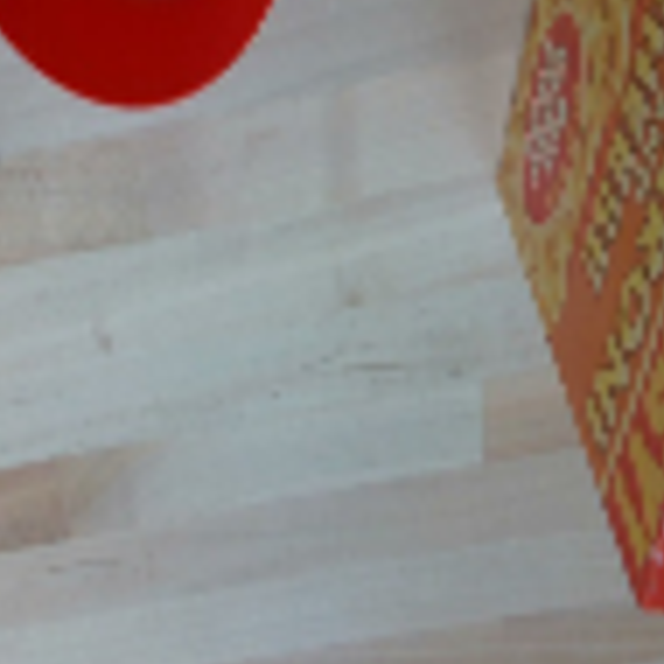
Of the two, the point at (387, 94) and the point at (87, 639), which one is farther back?

That would be the point at (87, 639).

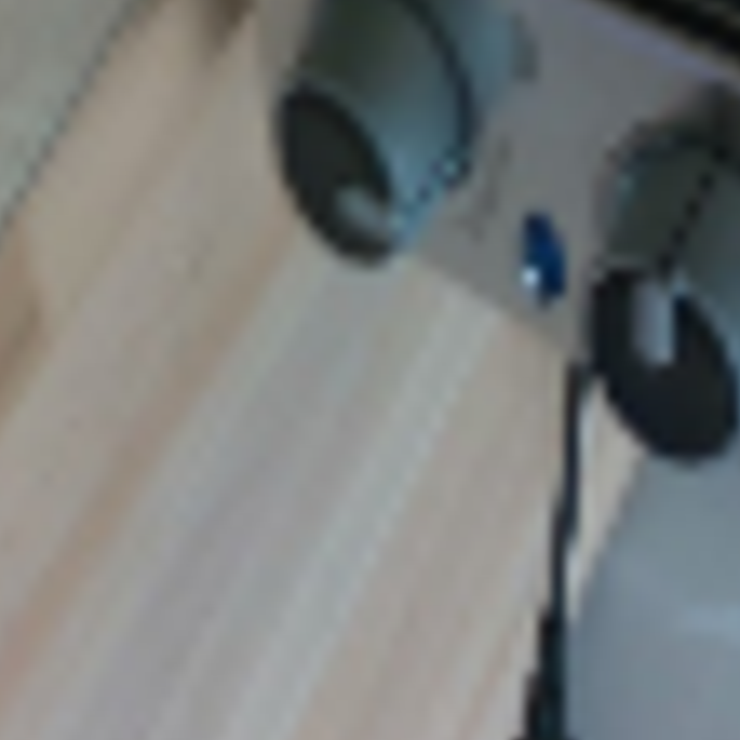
Of the two, the thin dark rod @ (558, 598) and the point at (74, 692), which one is farther back?

That would be the thin dark rod @ (558, 598).

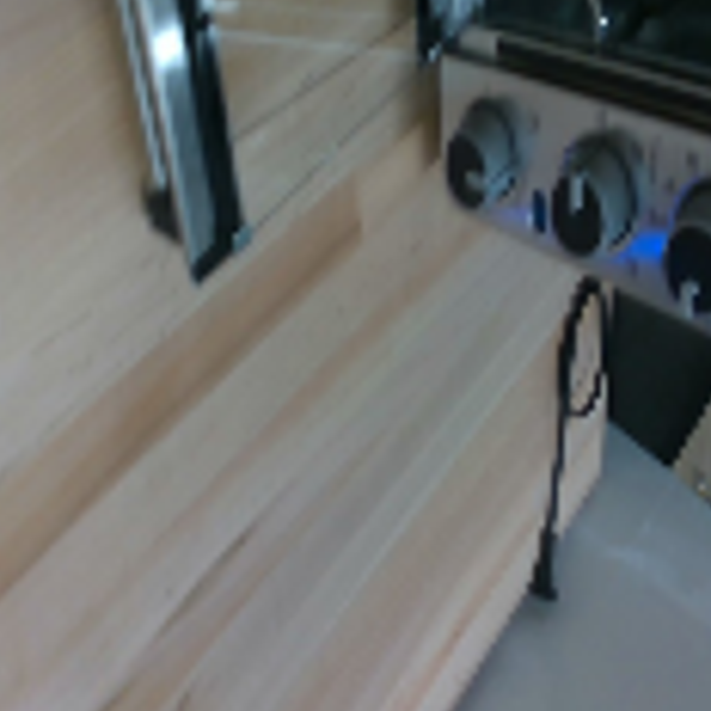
Of the two, the point at (315, 156) and the dark bar @ (180, 125), which one is farther back?

That would be the point at (315, 156).

